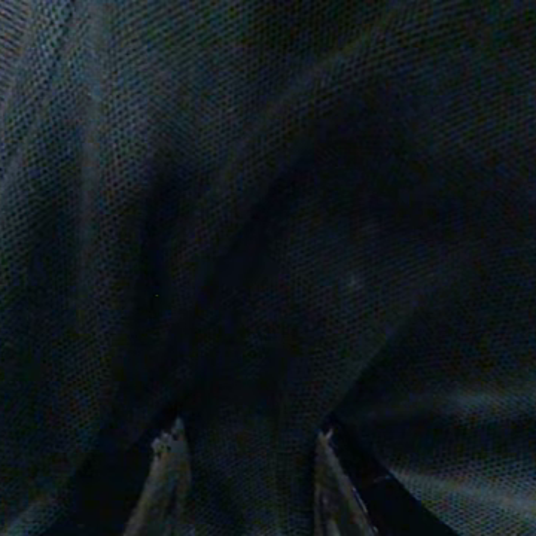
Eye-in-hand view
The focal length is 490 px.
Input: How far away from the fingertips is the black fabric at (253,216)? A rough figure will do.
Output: About 4 cm from the black fabric at (253,216).
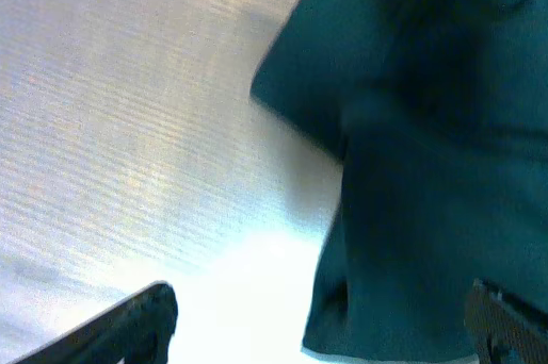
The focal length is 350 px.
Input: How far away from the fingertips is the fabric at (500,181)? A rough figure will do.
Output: About 15 cm from the fabric at (500,181).
